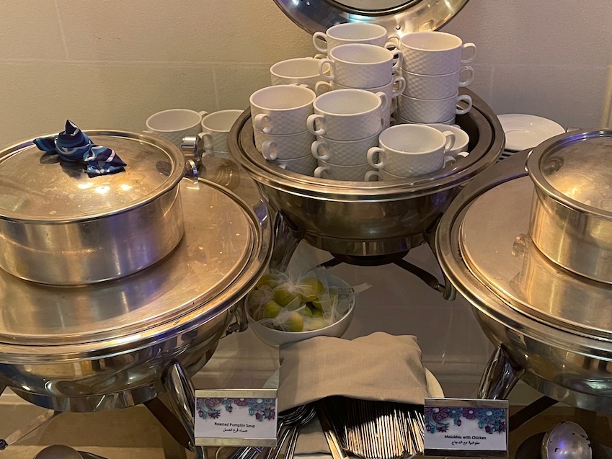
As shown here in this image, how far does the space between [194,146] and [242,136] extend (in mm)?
71

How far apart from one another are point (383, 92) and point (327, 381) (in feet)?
1.29

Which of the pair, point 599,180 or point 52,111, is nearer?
point 599,180

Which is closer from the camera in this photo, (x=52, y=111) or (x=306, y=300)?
(x=306, y=300)

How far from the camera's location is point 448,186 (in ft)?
3.02

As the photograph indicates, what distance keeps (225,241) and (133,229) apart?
12cm

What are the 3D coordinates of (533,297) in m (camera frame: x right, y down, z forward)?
(0.23, 0.07, 0.73)

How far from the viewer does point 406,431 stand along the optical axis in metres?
0.84

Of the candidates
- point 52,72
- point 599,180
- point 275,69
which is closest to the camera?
point 599,180

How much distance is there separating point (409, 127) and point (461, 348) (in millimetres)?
316

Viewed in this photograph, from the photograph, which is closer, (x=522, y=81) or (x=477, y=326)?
(x=477, y=326)

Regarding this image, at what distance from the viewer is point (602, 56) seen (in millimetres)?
1191

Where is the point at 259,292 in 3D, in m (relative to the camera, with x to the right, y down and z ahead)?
(-0.06, 0.09, 1.03)

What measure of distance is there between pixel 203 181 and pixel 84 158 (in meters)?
0.19

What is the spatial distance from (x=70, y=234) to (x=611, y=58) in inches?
34.7

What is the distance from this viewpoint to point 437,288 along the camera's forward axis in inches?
44.7

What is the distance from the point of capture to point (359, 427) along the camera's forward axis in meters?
0.85

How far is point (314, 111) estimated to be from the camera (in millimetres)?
979

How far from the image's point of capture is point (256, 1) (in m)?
1.22

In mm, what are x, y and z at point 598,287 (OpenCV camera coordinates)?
(295, 58, 736)

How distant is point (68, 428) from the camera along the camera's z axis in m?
0.95

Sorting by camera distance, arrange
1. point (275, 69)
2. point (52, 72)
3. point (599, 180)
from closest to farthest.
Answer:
point (599, 180)
point (275, 69)
point (52, 72)

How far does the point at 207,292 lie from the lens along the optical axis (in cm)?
77
